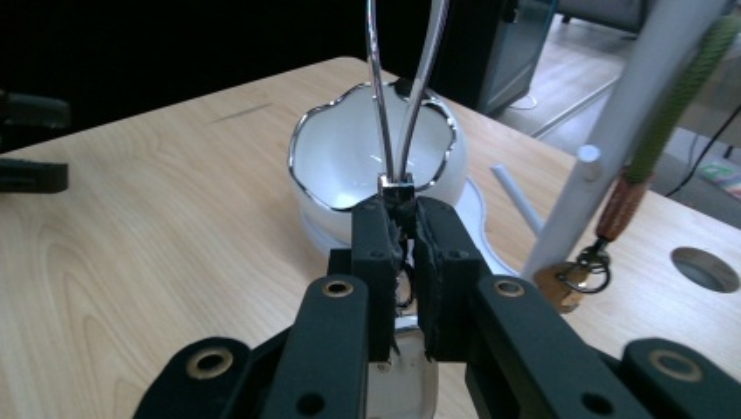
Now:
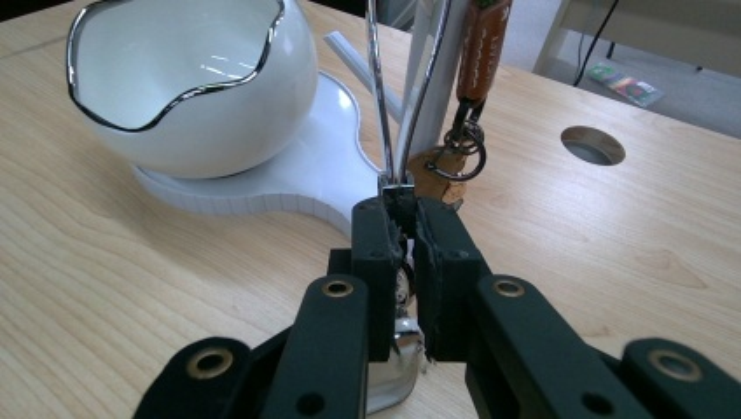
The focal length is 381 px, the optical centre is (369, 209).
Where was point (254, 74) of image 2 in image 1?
[432, 182]
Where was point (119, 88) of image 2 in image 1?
[311, 166]
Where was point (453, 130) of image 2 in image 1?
[587, 254]
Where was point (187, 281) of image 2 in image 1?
hidden
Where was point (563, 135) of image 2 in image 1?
[673, 253]
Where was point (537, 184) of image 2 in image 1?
[644, 297]
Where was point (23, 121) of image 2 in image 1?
[227, 173]
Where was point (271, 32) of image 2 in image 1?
[447, 153]
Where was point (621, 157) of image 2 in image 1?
[735, 286]
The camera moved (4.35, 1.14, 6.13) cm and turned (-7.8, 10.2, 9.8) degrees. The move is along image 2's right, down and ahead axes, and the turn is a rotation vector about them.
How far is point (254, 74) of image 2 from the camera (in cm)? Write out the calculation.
In image 1: (432, 182)
Lens distortion: small
With the camera's turn undone = (432, 182) rotated by (7.8, -10.2, -9.8) degrees = (354, 125)
Parallax in x = 354 − 254 = 100 px
Pixels from centre = 354 − 369 = -15 px
Depth = (focal length × move right − pixels from centre × move ahead) / parallax = (381 × 4.35 − (-15) × 6.13) / 100 = (1657.35 − (-91.95)) / 100 = 1749.3 / 100 = 17.5 cm
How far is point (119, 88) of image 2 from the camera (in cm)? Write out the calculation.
In image 1: (311, 166)
Lens distortion: small
With the camera's turn undone = (311, 166) rotated by (7.8, -10.2, -9.8) degrees = (225, 127)
Parallax in x = 225 − 119 = 106 px
Pixels from centre = 225 − 369 = -144 px
Depth = (focal length × move right − pixels from centre × move ahead) / parallax = (381 × 4.35 − (-144) × 6.13) / 106 = (1657.35 − (-882.72)) / 106 = 2540.07 / 106 = 24.0 cm
